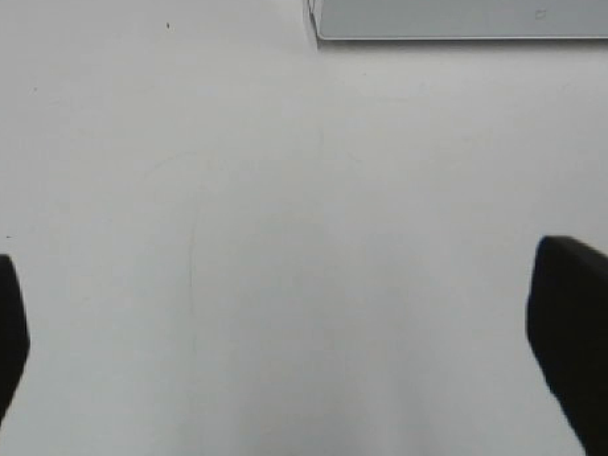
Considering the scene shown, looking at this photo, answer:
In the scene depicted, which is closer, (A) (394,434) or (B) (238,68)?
(A) (394,434)

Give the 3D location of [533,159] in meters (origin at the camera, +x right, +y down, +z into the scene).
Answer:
(0.164, -0.050, 0.474)

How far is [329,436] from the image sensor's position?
0.351 m

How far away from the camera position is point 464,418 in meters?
0.363

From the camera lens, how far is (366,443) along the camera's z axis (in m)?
0.351

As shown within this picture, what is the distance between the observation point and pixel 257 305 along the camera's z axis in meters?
0.390

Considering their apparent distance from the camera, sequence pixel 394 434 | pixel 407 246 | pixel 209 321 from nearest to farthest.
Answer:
1. pixel 394 434
2. pixel 209 321
3. pixel 407 246

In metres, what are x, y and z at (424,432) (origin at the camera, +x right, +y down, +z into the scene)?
(0.063, 0.106, 0.356)

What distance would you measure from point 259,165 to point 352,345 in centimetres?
14.4

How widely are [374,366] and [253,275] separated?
0.089 meters

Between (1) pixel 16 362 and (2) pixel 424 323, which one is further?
(2) pixel 424 323

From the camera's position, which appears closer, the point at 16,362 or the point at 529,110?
the point at 16,362

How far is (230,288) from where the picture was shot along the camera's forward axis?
396mm

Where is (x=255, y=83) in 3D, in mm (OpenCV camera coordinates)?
(-38, -112, 501)

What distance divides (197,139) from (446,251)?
189 mm

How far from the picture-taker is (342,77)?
0.512 metres

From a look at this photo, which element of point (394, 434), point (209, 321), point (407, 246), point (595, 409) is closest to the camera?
point (595, 409)

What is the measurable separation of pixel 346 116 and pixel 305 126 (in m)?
0.033

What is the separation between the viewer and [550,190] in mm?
458

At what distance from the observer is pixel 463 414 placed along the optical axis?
364mm

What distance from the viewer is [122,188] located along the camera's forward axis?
17.06 inches

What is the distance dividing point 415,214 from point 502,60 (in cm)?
18.5

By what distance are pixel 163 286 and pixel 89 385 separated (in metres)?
0.069
